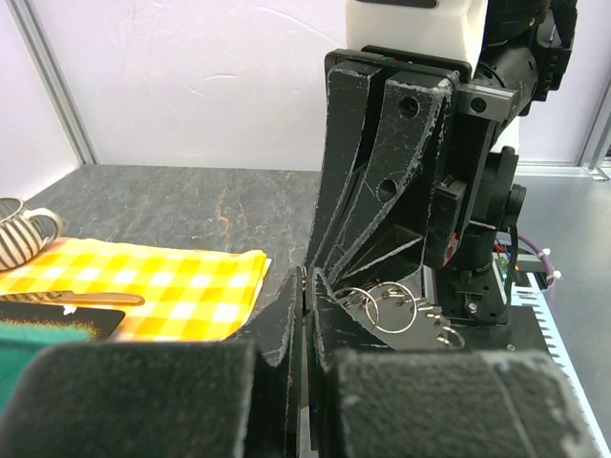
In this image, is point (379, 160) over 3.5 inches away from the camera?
yep
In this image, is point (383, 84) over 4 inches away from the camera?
yep
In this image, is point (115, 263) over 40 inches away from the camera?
nope
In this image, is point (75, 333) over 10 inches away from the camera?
yep
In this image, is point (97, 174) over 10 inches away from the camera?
yep
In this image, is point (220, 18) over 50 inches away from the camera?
nope
